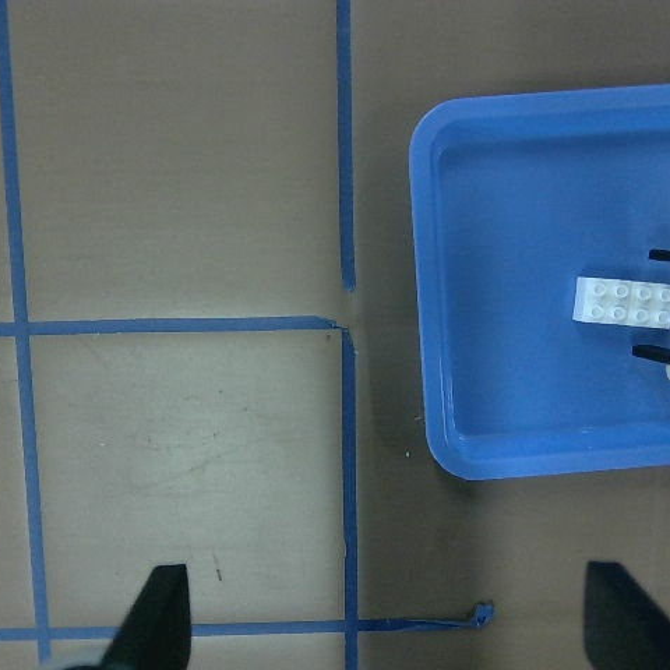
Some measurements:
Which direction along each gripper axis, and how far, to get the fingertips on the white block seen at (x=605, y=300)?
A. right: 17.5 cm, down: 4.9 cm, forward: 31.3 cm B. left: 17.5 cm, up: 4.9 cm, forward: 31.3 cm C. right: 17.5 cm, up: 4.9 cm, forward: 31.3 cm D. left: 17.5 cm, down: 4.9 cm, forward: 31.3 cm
C.

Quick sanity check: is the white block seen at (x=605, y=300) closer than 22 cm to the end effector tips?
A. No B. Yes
A.

